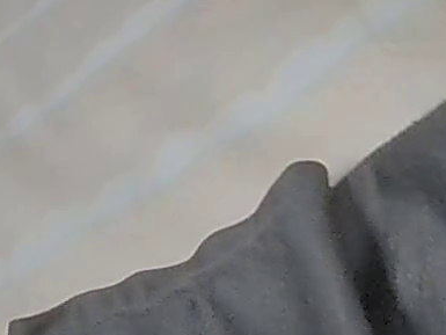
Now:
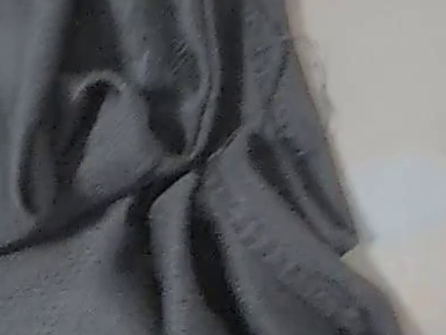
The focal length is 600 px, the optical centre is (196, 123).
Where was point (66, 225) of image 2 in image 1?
out of view
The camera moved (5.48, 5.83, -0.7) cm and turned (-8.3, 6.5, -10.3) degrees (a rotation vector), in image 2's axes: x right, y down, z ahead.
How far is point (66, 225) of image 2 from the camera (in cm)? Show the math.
Match in image 1: out of view, so can't triangulate
Depth ≈ 13.3 cm
